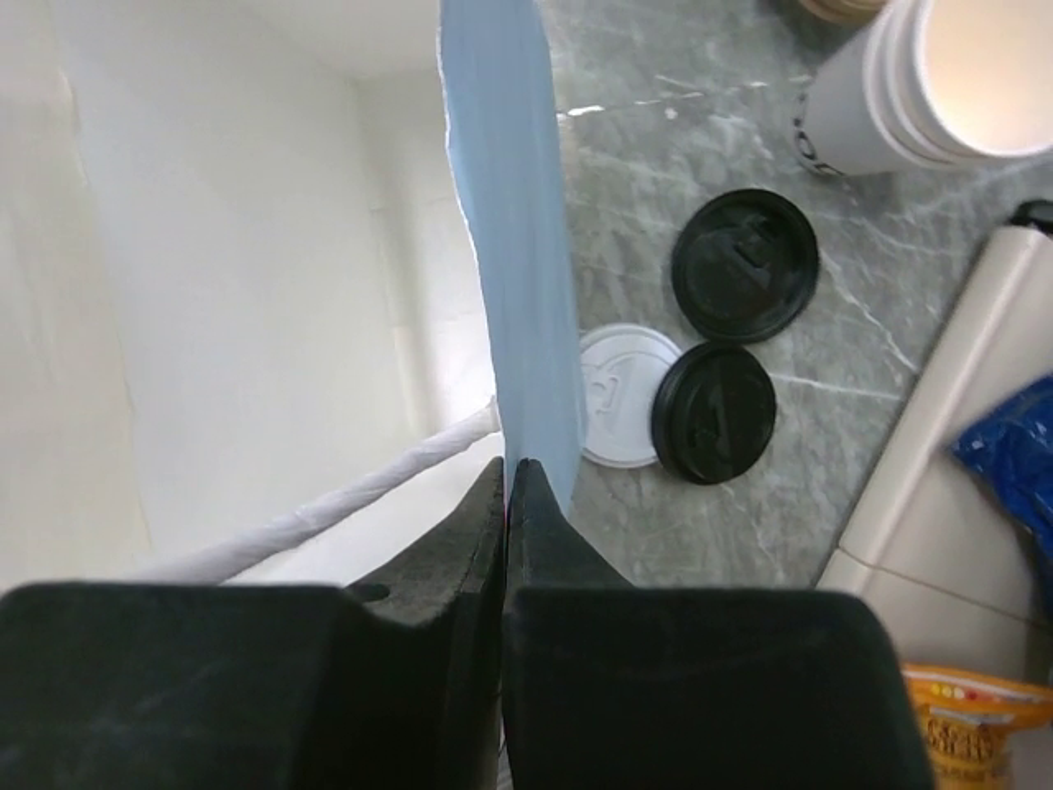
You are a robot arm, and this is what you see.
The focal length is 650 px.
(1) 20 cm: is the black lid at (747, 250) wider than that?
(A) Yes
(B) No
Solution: B
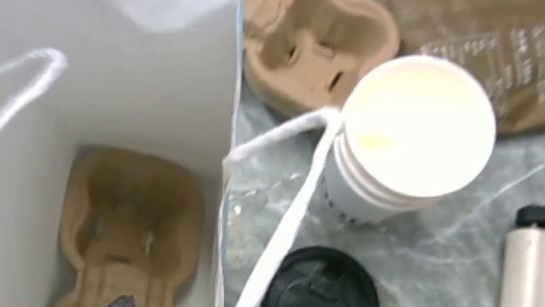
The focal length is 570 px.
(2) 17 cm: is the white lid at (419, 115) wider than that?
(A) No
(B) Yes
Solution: A
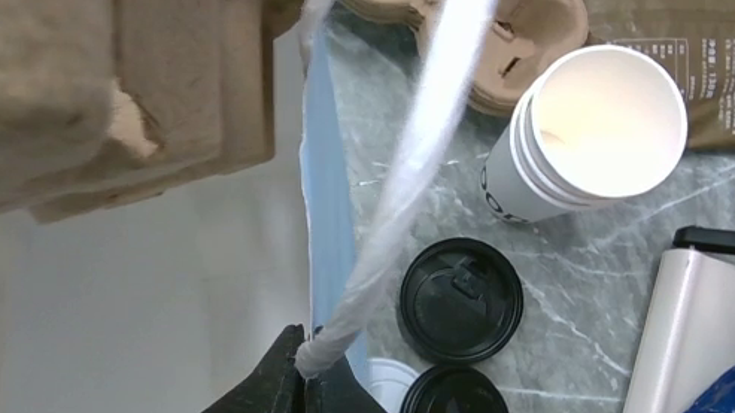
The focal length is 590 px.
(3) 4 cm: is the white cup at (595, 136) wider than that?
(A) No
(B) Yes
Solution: B
